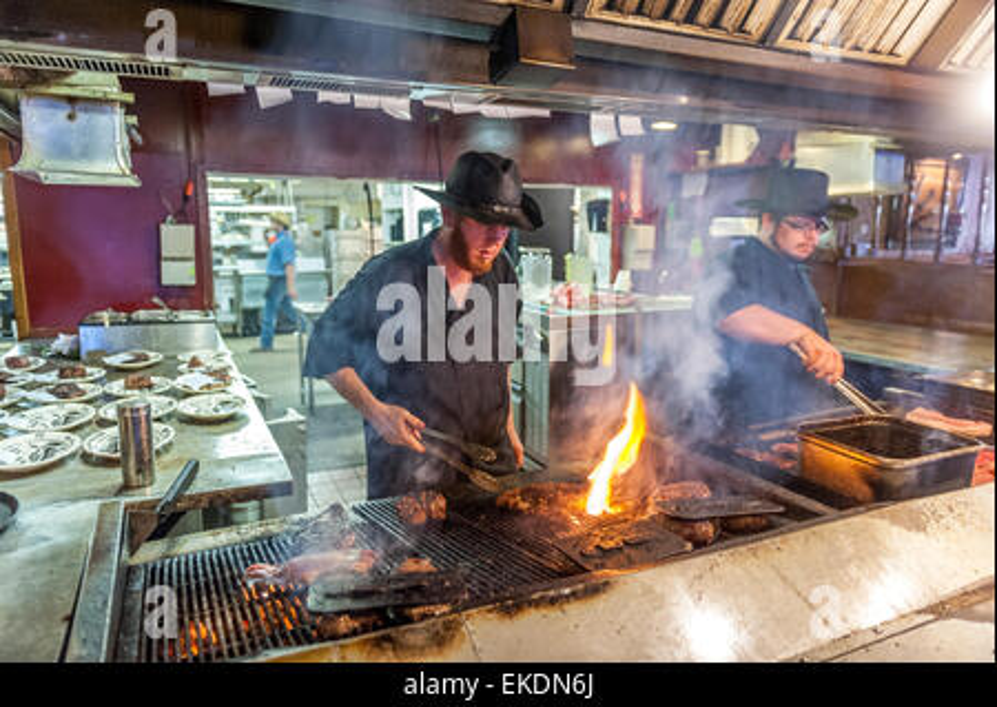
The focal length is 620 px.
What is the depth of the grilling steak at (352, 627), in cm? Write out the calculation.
Opposite edges: (314, 625), (381, 622)
Real size: about 15.5 cm
Size in the image = sqrt((381 - 314)^2 + (625 - 622)^2) = 67 px
Distance = focal length * real size / size in the image = 620 * 15.5 / 67 = 143.4 cm
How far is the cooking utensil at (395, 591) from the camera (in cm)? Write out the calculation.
Opposite edges: (306, 595), (465, 585)
Real size: about 38.5 cm
Size in the image = sqrt((465 - 306)^2 + (595 - 585)^2) = 159 px
Distance = focal length * real size / size in the image = 620 * 38.5 / 159 = 150.1 cm
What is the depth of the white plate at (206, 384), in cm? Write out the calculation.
Opposite edges: (173, 385), (232, 379)
Real size: about 36.3 cm
Size in the image = sqrt((232 - 173)^2 + (385 - 379)^2) = 59 px
Distance = focal length * real size / size in the image = 620 * 36.3 / 59 = 381.5 cm
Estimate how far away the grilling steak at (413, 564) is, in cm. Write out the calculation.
Opposite edges: (396, 568), (436, 567)
Real size: about 10.6 cm
Size in the image = sqrt((436 - 396)^2 + (568 - 567)^2) = 40 px
Distance = focal length * real size / size in the image = 620 * 10.6 / 40 = 164.3 cm
